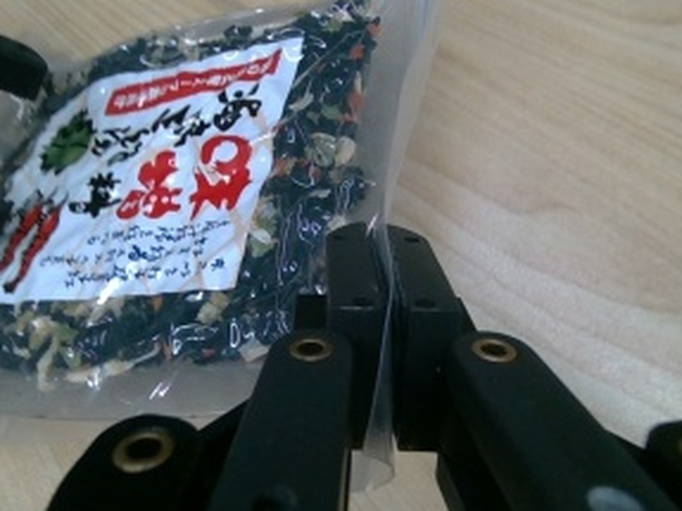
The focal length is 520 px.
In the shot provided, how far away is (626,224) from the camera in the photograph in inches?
6.29

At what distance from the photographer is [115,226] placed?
171mm

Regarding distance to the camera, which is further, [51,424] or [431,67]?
[431,67]

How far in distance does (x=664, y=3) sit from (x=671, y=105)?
0.167 feet

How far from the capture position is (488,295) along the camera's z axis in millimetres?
158

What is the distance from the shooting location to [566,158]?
0.572 feet

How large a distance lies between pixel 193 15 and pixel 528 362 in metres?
0.246

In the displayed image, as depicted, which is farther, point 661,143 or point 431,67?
point 431,67

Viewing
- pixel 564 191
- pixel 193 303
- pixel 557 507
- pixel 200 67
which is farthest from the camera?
pixel 200 67

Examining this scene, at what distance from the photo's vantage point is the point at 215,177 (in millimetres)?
167

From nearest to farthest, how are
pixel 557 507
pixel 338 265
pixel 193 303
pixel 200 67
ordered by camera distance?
1. pixel 557 507
2. pixel 338 265
3. pixel 193 303
4. pixel 200 67

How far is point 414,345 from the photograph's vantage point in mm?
80

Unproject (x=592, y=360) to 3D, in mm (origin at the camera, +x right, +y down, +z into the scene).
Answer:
(69, 29, 144)

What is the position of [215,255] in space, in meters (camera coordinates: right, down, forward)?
(-0.038, 0.000, 0.154)

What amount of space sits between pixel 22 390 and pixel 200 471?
0.140 metres

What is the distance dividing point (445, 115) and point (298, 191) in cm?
7.2

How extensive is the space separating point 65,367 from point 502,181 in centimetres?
15.4

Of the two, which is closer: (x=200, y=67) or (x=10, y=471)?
(x=10, y=471)

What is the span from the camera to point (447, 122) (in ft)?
0.627

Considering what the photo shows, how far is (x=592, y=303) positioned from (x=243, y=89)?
0.431 ft

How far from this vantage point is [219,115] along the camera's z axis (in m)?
0.177

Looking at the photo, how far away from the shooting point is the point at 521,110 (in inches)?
7.35

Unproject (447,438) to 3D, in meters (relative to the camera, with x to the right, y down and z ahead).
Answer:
(0.016, 0.028, 0.079)
